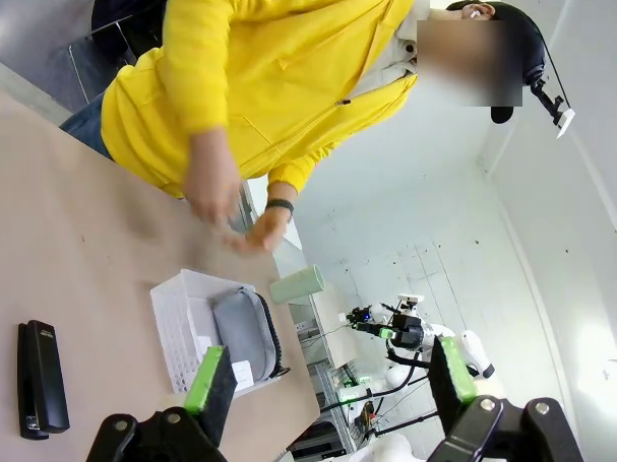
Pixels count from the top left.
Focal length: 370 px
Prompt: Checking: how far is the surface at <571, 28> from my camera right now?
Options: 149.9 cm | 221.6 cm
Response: 149.9 cm

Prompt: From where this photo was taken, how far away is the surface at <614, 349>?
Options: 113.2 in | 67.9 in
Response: 67.9 in

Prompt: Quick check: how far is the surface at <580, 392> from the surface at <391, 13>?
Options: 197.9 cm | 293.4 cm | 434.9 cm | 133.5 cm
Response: 293.4 cm

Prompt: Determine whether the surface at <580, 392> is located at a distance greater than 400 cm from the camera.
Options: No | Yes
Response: No

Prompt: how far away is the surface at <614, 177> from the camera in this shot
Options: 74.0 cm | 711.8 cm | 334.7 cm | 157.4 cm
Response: 157.4 cm

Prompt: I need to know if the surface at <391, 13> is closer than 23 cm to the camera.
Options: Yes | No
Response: No

